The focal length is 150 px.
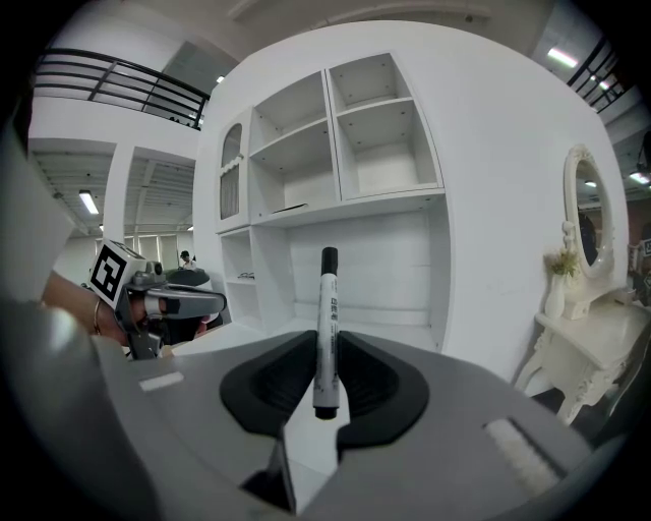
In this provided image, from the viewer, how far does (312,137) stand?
0.52 metres

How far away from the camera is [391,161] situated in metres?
0.57

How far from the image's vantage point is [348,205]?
44.0 centimetres

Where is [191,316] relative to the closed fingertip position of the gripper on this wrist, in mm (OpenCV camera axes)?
(-167, 25, 42)

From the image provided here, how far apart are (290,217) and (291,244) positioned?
0.999 ft

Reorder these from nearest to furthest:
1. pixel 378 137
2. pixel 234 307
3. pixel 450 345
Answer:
pixel 450 345
pixel 378 137
pixel 234 307

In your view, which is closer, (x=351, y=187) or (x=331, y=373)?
(x=331, y=373)

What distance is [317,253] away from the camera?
772 millimetres

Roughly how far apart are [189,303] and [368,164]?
2.454 ft

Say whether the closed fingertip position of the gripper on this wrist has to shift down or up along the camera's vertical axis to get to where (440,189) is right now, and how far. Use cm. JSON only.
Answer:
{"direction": "up", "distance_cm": 22.4}

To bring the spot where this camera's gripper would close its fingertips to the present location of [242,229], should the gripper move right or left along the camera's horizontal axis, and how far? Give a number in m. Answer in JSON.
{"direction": "left", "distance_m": 0.380}

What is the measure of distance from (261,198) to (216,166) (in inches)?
16.01

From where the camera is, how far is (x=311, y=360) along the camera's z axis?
0.325 ft

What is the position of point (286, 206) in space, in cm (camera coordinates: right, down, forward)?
(-23.6, -27.7, 81.2)

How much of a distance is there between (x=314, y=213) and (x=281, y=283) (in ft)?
1.41

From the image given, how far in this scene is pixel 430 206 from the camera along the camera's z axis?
0.47m

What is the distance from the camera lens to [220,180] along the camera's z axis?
0.67 metres

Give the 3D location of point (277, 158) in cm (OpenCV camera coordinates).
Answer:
(-24.5, -46.3, 63.4)

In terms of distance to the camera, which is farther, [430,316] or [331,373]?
[430,316]

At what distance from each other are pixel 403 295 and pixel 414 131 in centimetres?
65.3

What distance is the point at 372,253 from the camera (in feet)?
2.17

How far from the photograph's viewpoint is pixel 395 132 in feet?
1.60

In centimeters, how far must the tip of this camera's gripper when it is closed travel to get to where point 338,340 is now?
1.7

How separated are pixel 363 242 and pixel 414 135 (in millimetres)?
478

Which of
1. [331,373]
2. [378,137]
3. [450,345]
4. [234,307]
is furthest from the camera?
[234,307]

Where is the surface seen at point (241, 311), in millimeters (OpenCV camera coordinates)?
(-515, 331, 805)

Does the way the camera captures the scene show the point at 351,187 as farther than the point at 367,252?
No
